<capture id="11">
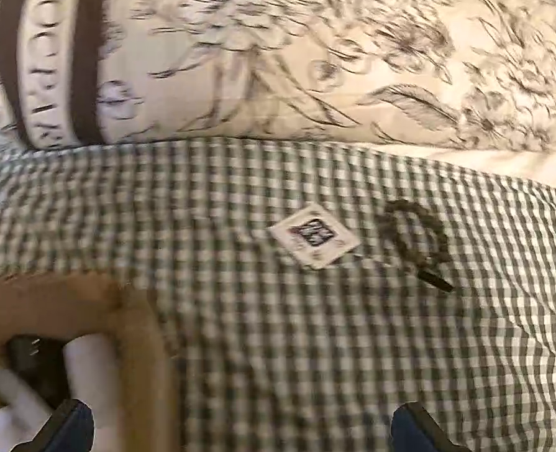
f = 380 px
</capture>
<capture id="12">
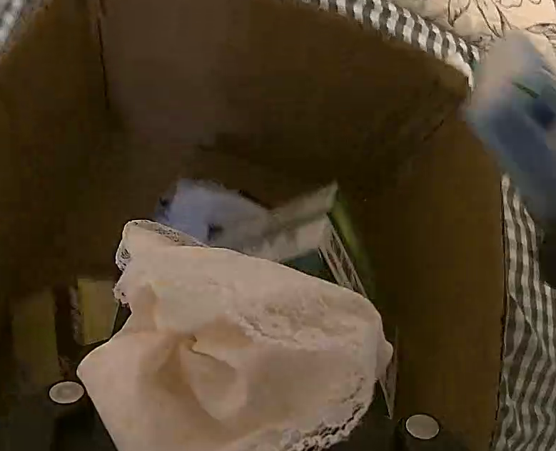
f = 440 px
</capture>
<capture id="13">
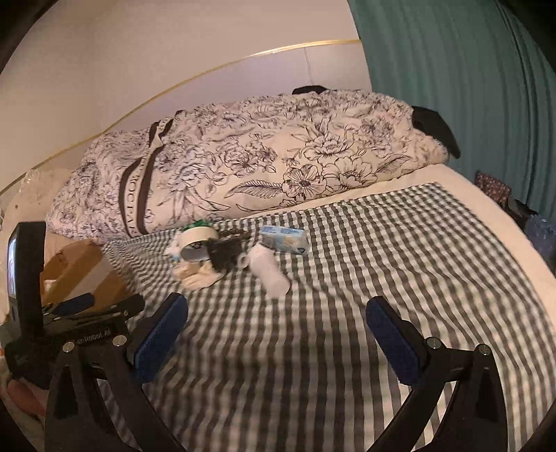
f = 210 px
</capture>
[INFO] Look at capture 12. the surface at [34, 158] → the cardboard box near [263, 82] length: 13 cm
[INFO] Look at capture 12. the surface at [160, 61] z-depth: 23 cm
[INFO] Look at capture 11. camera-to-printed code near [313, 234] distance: 36 cm
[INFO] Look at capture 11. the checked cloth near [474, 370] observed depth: 30 cm
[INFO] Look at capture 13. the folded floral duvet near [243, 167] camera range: 49 cm
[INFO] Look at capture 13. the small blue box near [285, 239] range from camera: 33 cm
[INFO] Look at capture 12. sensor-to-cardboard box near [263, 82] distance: 24 cm
